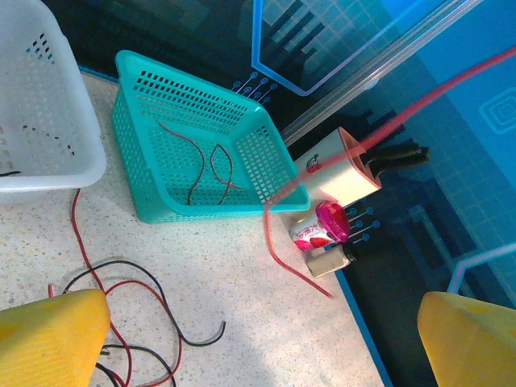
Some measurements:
Prompt: How far is it from the fingertips to the teal basket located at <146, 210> (centimetres)? Reply in plain English.
Response: The gap between the jaw tips and the teal basket is about 36.0cm.

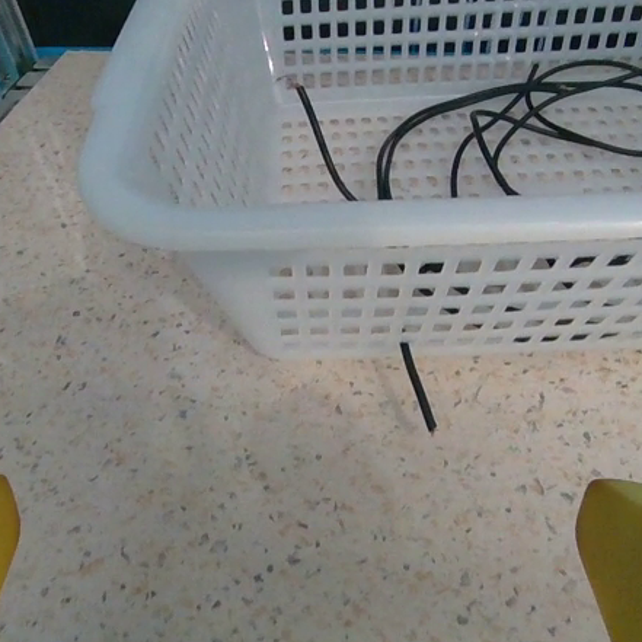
Prompt: How far is it from the fingertips to the white basket located at <403, 226> (centimetres)? Reply in plain English.
Response: The gap between the jaw tips and the white basket located at <403, 226> is about 6.6cm.

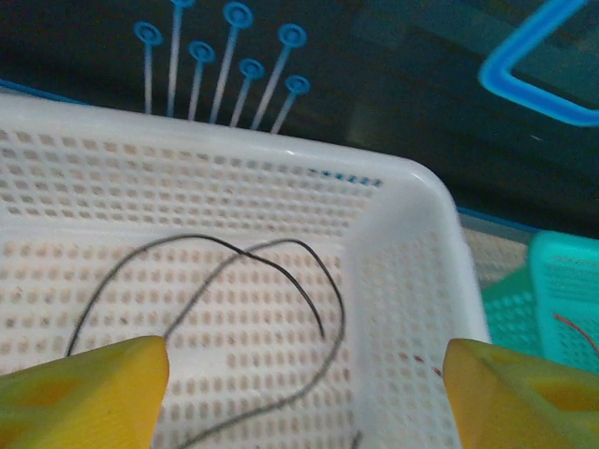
Prompt: How far is it from the fingertips to the white perforated plastic basket located at <392, 281> (centimetres)? Reply in plain English.
Response: The gap between the jaw tips and the white perforated plastic basket located at <392, 281> is about 20.8cm.

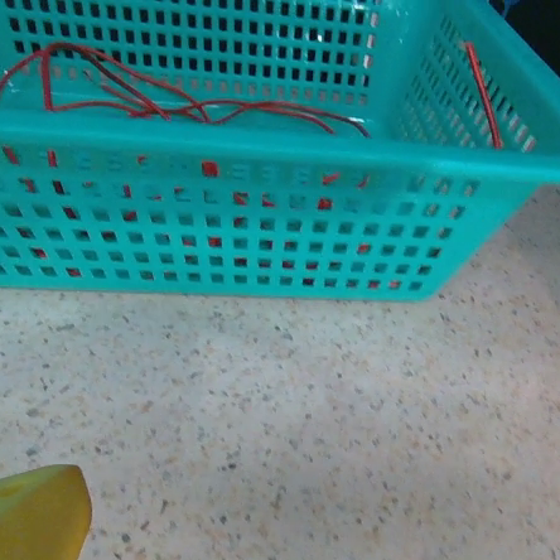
Prompt: How far is it from the fingertips to the teal basket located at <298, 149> (centimetres)? Reply in plain English.
Response: The gap between the jaw tips and the teal basket is about 10.2cm.

